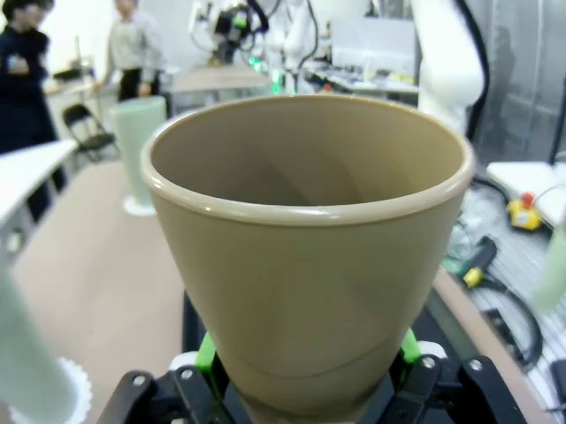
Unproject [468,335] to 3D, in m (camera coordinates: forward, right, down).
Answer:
(0.271, 0.184, 0.118)

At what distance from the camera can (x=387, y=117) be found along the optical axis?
3.87 inches

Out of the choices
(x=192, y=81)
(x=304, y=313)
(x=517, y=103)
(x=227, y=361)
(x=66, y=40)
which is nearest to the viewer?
(x=304, y=313)

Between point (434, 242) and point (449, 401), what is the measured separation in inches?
2.51

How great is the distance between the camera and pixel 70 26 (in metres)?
2.61

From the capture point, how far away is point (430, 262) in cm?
6.5

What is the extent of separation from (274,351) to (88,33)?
4.05 metres

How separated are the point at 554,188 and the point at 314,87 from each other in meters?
1.58

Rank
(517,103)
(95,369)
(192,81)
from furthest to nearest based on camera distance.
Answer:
(517,103)
(192,81)
(95,369)

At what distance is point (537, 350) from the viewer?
381 millimetres

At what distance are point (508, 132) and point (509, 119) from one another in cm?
13.9

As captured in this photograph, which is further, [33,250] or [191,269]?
[33,250]

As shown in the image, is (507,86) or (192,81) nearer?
(192,81)

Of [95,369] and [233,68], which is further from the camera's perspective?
[233,68]

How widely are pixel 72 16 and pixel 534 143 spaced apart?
492.6cm

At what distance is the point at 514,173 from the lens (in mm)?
837

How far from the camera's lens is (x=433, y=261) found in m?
0.07

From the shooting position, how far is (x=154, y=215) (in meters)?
0.47

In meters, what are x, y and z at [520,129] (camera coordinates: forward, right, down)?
(2.410, 2.257, -0.838)

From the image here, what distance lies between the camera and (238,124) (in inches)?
4.12

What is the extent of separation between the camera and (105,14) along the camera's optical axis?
2.71m

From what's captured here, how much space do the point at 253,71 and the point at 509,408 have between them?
2.35m

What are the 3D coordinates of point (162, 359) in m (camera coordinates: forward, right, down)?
(0.266, -0.112, 0.131)
